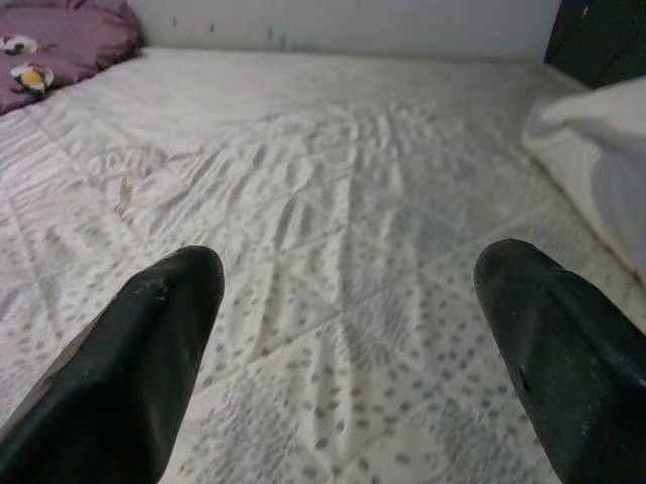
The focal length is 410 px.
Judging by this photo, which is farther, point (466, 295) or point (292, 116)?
point (292, 116)

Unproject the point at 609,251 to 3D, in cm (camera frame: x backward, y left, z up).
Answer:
(-44.0, -30.6, -0.9)

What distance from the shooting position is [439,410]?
0.277 m

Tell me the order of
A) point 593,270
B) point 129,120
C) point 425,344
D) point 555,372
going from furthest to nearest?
point 129,120 → point 593,270 → point 425,344 → point 555,372

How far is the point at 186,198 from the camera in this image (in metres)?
0.509

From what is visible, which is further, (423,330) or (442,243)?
(442,243)

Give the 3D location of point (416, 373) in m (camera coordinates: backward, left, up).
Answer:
(-0.301, -0.067, -0.096)

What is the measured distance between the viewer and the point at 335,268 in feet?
1.308

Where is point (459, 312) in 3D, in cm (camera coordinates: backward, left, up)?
(-35.4, -11.6, -6.0)

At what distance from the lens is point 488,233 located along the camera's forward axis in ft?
1.512

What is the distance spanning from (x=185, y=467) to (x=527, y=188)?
20.45 inches

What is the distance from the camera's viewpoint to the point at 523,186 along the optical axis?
0.559 metres

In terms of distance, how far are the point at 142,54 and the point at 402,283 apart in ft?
3.803

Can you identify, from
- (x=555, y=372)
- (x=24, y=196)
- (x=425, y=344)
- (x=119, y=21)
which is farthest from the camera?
(x=119, y=21)

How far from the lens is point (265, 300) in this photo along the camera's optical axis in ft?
1.182

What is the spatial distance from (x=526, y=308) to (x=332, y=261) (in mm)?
330

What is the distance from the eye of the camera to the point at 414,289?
37.6 centimetres

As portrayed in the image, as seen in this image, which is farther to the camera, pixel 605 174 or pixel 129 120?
pixel 129 120

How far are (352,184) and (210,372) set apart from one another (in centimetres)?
32.8

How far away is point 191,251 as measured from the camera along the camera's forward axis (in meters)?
0.094

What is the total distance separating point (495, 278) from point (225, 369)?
0.814 ft

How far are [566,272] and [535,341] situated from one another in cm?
1.4

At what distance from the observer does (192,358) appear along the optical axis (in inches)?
3.28
